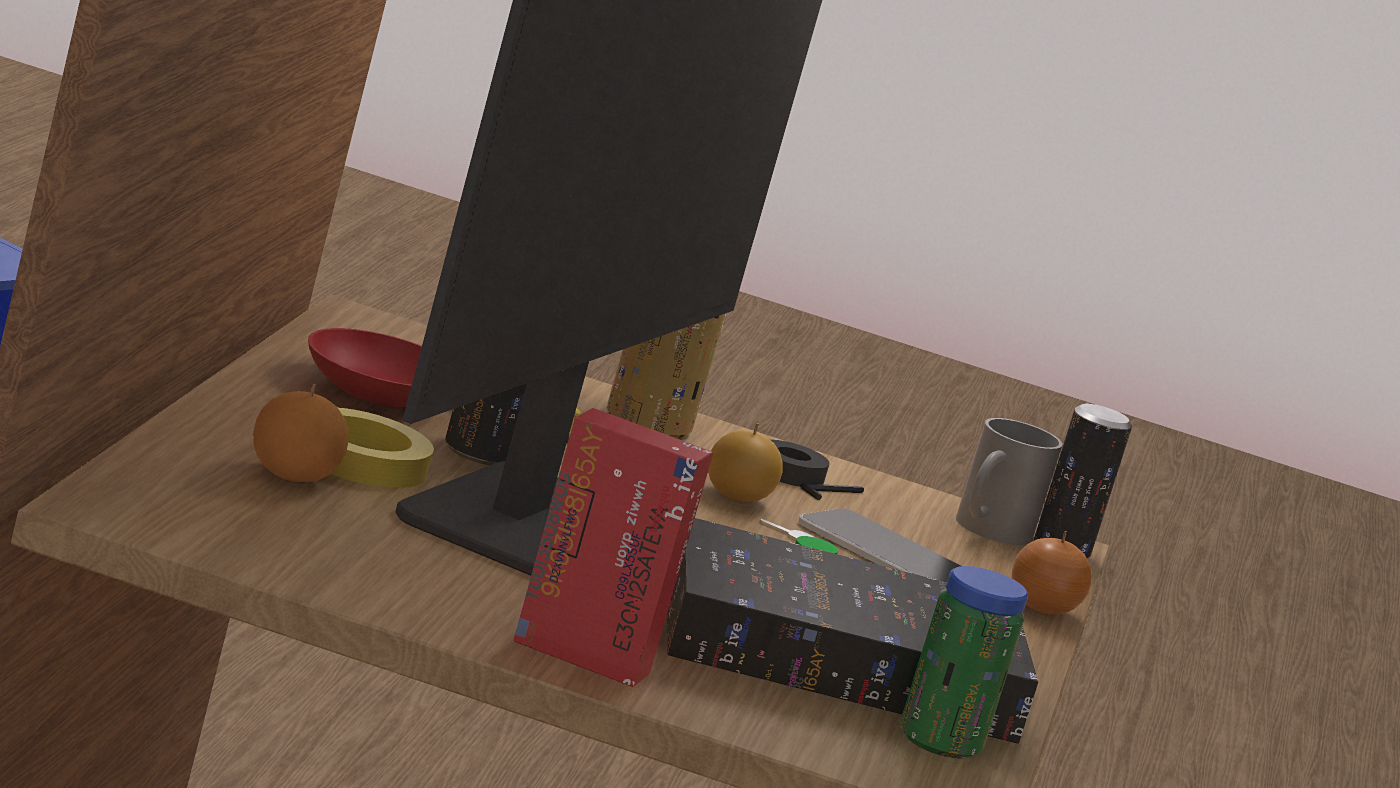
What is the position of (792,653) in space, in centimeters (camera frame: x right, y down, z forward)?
(7.0, 19.6, 281.9)

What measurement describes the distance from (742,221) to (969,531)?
0.366 m

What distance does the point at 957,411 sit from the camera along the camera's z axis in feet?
24.017

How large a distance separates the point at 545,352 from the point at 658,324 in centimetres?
22.5

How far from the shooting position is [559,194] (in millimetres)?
2799

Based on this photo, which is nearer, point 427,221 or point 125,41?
point 125,41

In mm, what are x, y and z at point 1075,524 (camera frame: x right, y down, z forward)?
(333, 116, 3313)

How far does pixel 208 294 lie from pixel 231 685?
1924mm

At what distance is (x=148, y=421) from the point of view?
118.41 inches

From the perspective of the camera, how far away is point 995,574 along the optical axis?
2784 mm

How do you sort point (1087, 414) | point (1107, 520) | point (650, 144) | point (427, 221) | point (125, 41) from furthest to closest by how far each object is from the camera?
1. point (427, 221)
2. point (1107, 520)
3. point (1087, 414)
4. point (650, 144)
5. point (125, 41)

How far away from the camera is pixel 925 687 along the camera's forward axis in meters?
2.766

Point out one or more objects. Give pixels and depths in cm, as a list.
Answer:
- can (1084, 476): 330.1 cm
- mug (1008, 481): 331.1 cm

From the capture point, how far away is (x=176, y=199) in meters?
2.962

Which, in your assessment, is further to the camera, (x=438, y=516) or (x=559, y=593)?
(x=438, y=516)

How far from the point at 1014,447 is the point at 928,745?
0.586m

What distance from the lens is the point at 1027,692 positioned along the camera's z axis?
9.286 ft

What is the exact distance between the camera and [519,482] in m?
2.987
